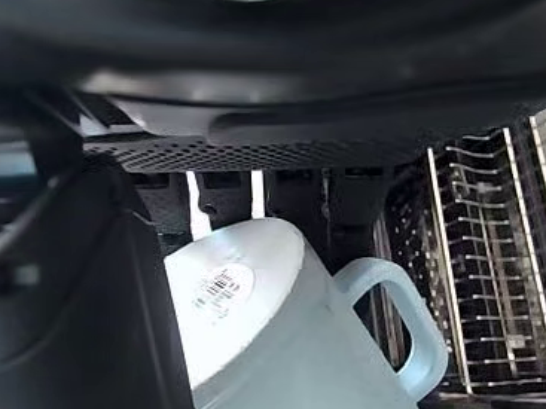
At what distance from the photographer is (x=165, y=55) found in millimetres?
49

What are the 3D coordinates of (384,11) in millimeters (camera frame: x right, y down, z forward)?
(12, -20, 47)

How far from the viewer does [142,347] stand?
60mm

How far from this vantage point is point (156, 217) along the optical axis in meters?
0.130

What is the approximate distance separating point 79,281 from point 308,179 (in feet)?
0.287

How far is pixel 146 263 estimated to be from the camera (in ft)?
0.206

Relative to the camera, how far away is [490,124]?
66 mm

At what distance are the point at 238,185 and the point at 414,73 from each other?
3.29 inches

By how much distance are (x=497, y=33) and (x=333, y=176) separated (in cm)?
7.5

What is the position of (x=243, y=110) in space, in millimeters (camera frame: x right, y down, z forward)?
(-4, -12, 58)

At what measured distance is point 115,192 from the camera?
58mm

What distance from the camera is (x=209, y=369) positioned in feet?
0.291

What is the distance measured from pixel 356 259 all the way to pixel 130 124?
0.092 metres

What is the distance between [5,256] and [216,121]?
3.0 cm

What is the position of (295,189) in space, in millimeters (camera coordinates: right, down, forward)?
(7, -4, 133)

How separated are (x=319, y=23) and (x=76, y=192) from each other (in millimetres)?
33

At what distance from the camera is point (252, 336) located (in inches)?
3.60

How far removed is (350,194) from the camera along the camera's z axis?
0.128 metres
